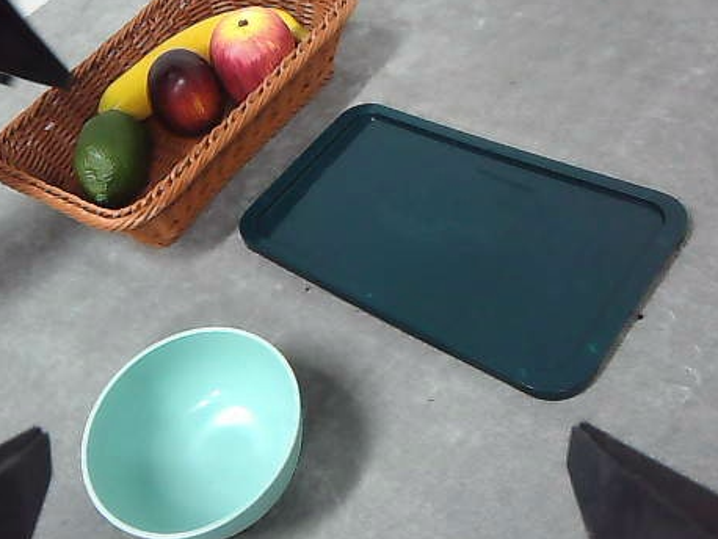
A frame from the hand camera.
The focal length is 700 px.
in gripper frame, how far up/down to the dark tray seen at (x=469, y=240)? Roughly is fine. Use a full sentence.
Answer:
The gripper's vertical error to the dark tray seen at (x=469, y=240), expressed in its own frame, is 7 cm down.
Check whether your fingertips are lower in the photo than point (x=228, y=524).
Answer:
Nope.
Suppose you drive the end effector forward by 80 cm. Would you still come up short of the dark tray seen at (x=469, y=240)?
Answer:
nope
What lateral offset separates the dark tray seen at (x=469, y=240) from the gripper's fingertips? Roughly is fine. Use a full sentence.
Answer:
The TCP must translate sideways to align with the dark tray seen at (x=469, y=240), by 11 cm right.
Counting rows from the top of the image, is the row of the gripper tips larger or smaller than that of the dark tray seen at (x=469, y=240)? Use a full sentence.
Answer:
The row number is larger for the gripper tips.
